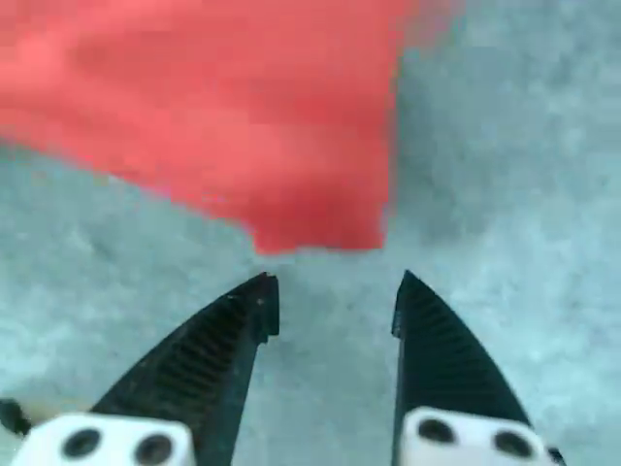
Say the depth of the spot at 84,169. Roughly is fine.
The spot at 84,169 has a depth from the camera of 11 cm.
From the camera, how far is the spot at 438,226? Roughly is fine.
The distance from the camera to the spot at 438,226 comes out to 13 cm.
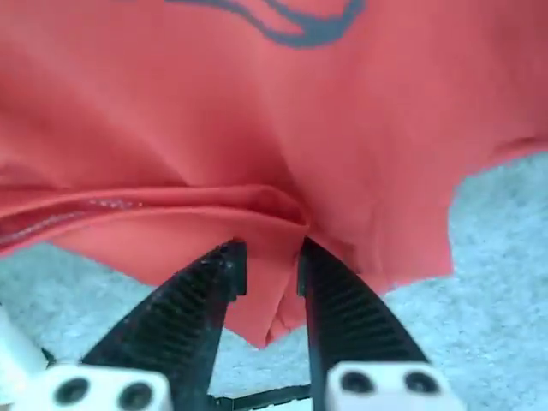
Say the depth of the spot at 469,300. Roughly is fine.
The spot at 469,300 has a depth from the camera of 17 cm.
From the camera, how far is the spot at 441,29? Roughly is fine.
The distance from the camera to the spot at 441,29 comes out to 10 cm.
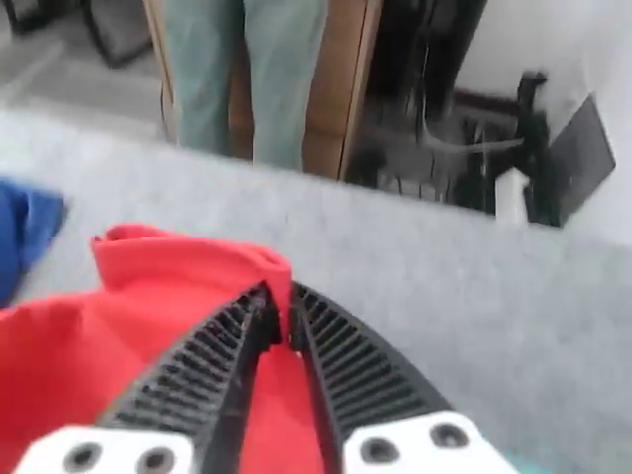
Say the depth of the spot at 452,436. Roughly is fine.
The spot at 452,436 has a depth from the camera of 8 cm.
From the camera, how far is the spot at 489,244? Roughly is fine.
The distance from the camera to the spot at 489,244 comes out to 39 cm.
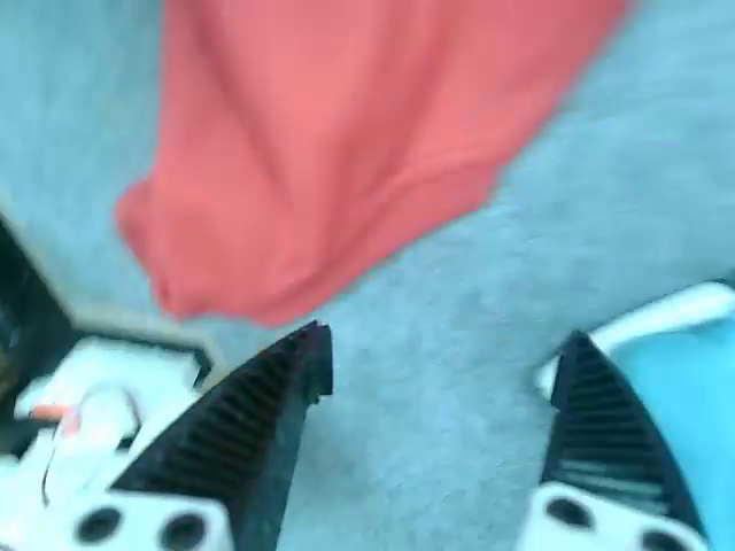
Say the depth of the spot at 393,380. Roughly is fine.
The spot at 393,380 has a depth from the camera of 25 cm.
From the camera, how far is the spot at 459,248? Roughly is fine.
The distance from the camera to the spot at 459,248 comes out to 22 cm.
